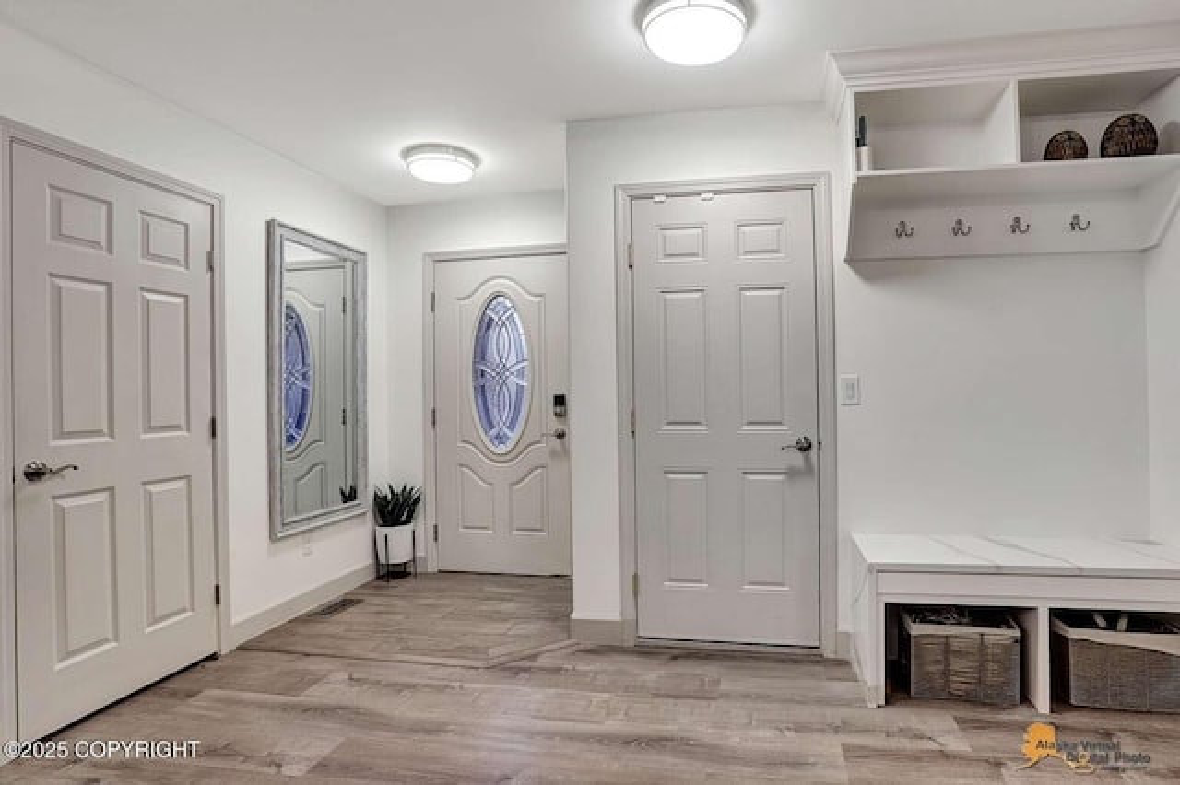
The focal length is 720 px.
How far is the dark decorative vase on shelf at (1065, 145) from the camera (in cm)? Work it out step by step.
Edges: (1044, 148), (1089, 148)
Physical size ≈ 16.9 cm
Size in pixels = 1089 − 1044 = 45 px
Depth = focal length × physical size ÷ size in pixels = 720 × 16.9 ÷ 45 = 270.4 cm
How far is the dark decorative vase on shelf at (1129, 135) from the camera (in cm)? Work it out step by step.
Edges: (1100, 139), (1159, 139)
Physical size ≈ 21.6 cm
Size in pixels = 1159 − 1100 = 59 px
Depth = focal length × physical size ÷ size in pixels = 720 × 21.6 ÷ 59 = 263.6 cm
